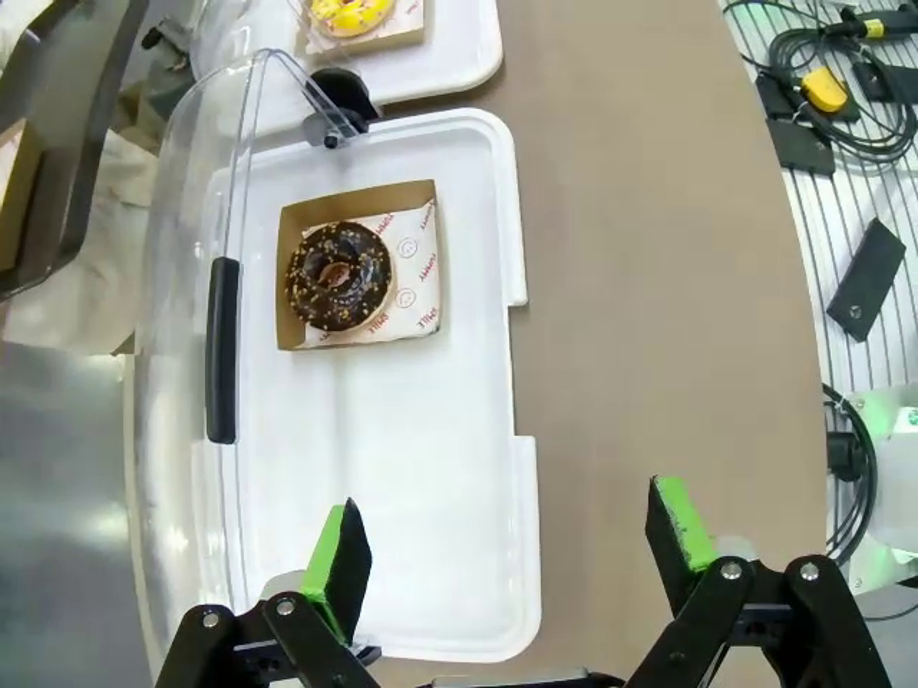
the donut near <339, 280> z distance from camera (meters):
0.420
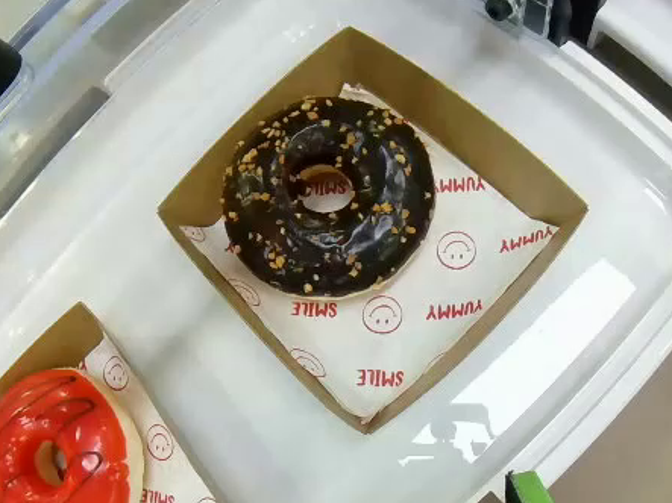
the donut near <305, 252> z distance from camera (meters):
0.224
